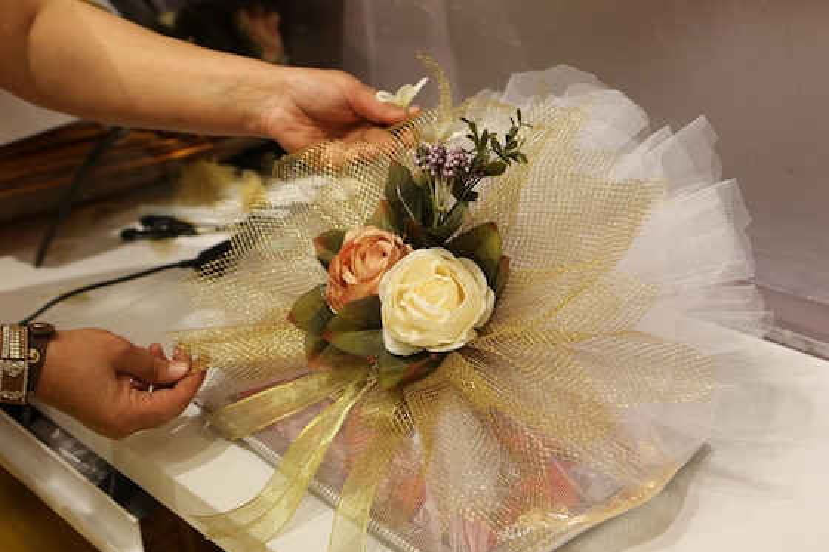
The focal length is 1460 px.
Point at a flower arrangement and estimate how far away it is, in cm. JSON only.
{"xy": [412, 259], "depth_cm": 112.5}
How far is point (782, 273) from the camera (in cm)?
145.2
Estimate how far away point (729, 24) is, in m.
1.373
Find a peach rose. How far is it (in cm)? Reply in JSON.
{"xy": [361, 265], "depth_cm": 115.2}
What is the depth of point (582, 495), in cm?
113.8
